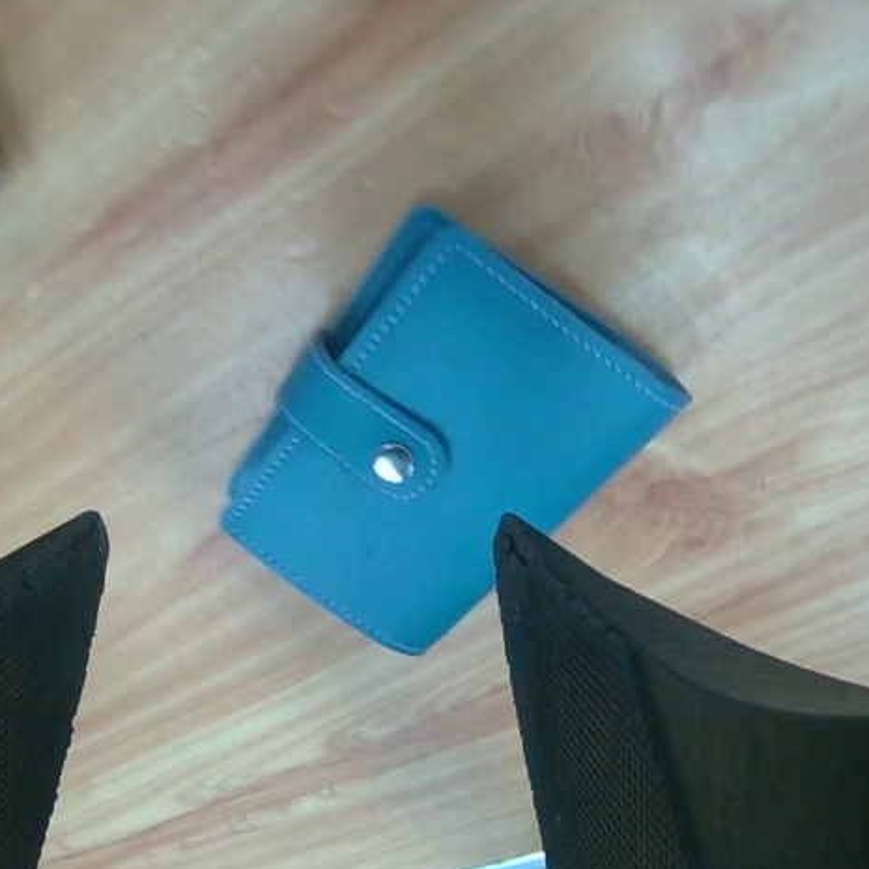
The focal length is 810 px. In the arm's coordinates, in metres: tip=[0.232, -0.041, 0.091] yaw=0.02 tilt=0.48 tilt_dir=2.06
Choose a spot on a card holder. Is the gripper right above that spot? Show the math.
Card holder: pixel (471, 402)
Spot straight below the gripper: (350, 425)
Gap right in the image ≈ 0.028 m
Gap up in the image ≈ 0.007 m
Image right, in the arm's axes = (cos(yaw), sin(yaw)) = (cos(0.02), sin(0.02)) = (1.000, 0.020)
Image up, in the arm's axes = (-sin(yaw), cos(yaw)) = (-0.020, 1.000)
Move = gap right × image right + gap up × image up = 0.028 × (1.000, 0.020) + 0.007 × (-0.020, 1.000) = (0.028, 0.008) m
Goal = tip + move = (0.232, -0.041) + (0.028, 0.008) = (0.260, -0.033) m
Distance to move = √(0.028² + 0.008²) = 0.029 m
Lined up (within 0.02 m)? 0.029 ≥ 0.02, so no
